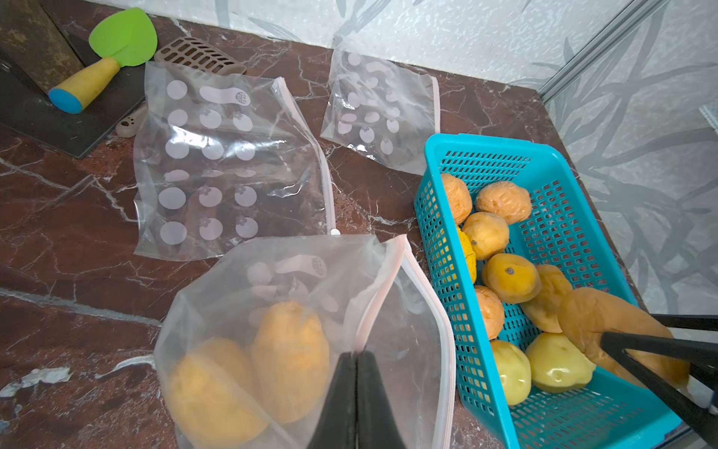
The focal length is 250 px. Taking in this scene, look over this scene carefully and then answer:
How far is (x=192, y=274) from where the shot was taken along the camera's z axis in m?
0.279

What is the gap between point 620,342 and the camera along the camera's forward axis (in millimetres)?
217

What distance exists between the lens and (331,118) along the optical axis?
0.406 m

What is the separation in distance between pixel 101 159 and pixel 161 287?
0.165m

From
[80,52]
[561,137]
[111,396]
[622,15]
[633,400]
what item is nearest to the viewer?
[111,396]

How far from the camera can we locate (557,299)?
34.3 cm

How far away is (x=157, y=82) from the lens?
0.320 meters

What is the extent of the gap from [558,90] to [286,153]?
0.760 m

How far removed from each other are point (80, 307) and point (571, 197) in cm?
61.9

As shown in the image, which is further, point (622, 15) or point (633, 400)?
point (622, 15)

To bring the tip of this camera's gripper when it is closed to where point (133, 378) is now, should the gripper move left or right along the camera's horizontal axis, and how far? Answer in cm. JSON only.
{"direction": "left", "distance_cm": 20.9}

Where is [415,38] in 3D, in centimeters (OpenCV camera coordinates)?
(12.3, -36.4, 52.9)

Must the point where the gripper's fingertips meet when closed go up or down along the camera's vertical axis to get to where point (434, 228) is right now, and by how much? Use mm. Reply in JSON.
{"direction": "up", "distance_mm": 44}

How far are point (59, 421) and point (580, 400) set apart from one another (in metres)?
0.540

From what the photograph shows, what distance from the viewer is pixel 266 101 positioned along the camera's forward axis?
369 mm

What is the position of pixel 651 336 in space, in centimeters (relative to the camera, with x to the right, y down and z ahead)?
(24.0, 8.7, 20.5)

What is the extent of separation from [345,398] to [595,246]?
44.5 cm

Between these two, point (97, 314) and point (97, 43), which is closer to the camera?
point (97, 314)

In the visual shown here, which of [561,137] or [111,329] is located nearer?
[111,329]

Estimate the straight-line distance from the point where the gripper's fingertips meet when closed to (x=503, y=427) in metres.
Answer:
0.209

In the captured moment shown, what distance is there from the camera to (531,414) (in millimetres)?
295

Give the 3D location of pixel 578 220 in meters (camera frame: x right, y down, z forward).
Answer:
(0.329, -0.004, 0.373)

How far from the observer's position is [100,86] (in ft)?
0.979

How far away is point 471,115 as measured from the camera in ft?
1.793

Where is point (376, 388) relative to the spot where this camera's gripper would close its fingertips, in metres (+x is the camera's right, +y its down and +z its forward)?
(0.006, -0.004, -0.021)

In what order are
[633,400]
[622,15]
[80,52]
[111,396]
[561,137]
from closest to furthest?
[111,396]
[633,400]
[80,52]
[622,15]
[561,137]

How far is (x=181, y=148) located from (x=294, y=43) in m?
0.285
